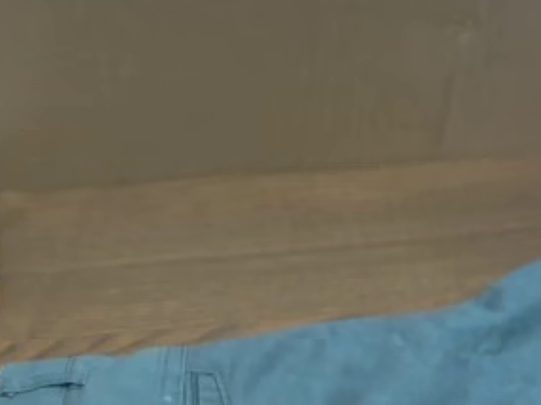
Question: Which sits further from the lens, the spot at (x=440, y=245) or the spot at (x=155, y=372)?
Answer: spot at (x=440, y=245)

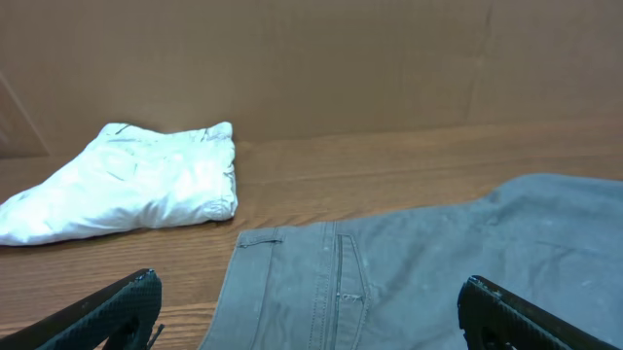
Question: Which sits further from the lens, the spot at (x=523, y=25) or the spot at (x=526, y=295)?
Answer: spot at (x=523, y=25)

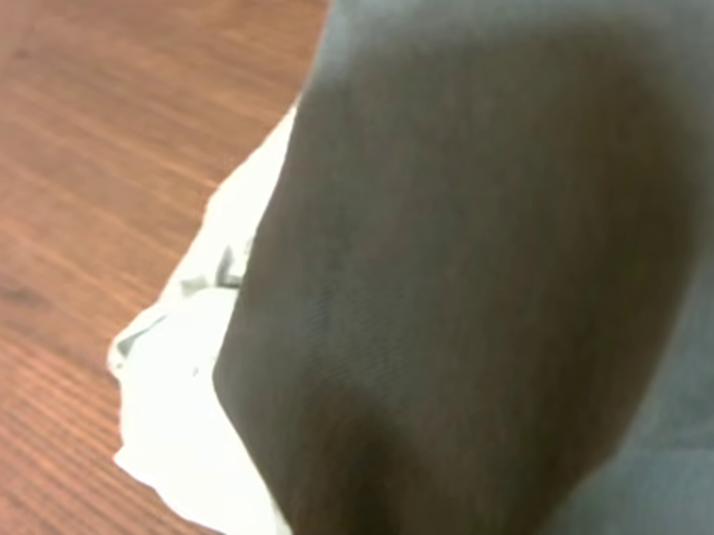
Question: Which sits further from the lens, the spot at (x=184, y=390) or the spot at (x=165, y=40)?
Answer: spot at (x=165, y=40)

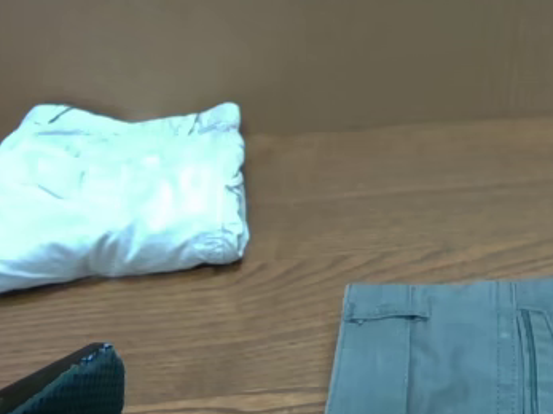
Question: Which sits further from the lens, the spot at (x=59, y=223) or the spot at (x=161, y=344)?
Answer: spot at (x=59, y=223)

